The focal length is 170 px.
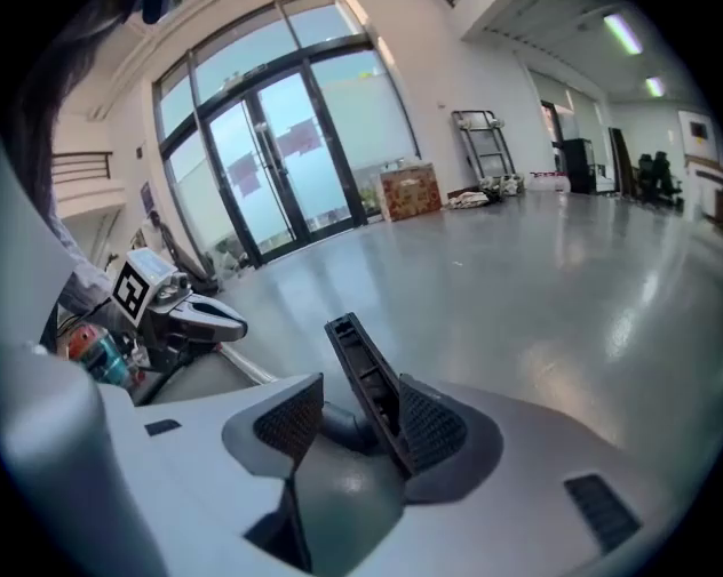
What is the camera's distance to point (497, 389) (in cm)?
16.0

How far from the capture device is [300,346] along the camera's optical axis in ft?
1.234

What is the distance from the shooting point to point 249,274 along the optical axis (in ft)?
6.590

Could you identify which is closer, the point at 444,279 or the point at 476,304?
the point at 476,304

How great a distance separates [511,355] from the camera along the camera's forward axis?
0.606 feet

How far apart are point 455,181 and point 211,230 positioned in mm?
3370

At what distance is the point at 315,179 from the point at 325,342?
2.174 meters

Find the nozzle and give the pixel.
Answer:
(364, 384)

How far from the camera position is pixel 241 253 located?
222.9 cm

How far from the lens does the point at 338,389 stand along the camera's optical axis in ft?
0.813

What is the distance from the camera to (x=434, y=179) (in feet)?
5.077

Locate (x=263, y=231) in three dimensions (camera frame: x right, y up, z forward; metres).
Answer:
(-1.327, 0.782, 2.116)

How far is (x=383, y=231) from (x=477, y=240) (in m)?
0.849

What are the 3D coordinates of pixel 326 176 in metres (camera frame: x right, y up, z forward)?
(-0.425, 1.374, 1.890)

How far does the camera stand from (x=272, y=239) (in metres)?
2.175

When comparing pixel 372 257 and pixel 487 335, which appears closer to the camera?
pixel 487 335

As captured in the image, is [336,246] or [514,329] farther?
[336,246]

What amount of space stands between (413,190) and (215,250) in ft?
9.385
